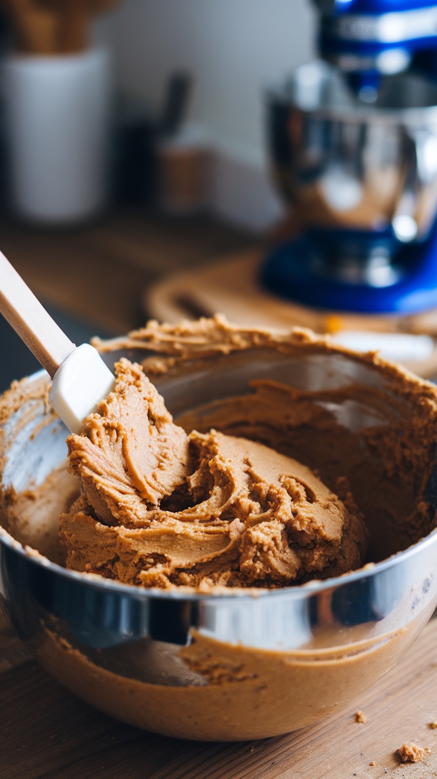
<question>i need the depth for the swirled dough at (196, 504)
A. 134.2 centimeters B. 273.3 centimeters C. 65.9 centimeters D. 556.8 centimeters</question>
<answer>C.</answer>
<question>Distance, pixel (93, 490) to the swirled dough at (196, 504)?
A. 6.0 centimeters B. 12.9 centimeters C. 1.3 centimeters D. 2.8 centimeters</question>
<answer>A.</answer>
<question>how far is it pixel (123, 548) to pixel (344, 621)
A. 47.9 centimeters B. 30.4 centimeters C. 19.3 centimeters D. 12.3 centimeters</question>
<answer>D.</answer>
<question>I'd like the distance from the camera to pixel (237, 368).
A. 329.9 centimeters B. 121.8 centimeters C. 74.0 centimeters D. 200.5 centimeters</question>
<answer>C.</answer>
